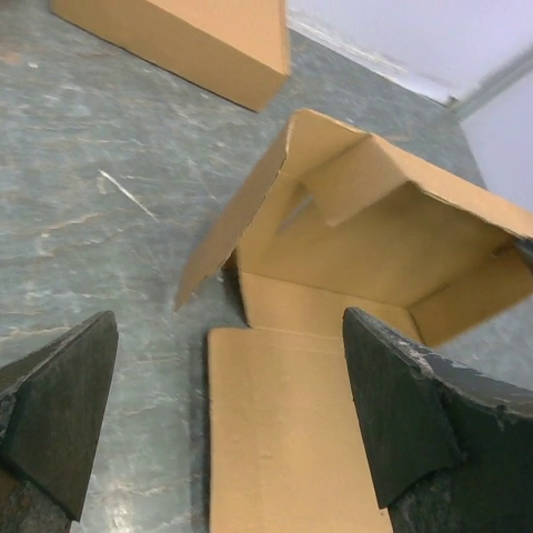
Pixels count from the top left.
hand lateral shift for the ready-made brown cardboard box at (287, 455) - Right 5 cm.
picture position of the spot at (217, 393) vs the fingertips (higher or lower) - Lower.
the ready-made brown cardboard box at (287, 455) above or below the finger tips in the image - Below.
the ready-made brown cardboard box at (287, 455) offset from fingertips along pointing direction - 3 cm.
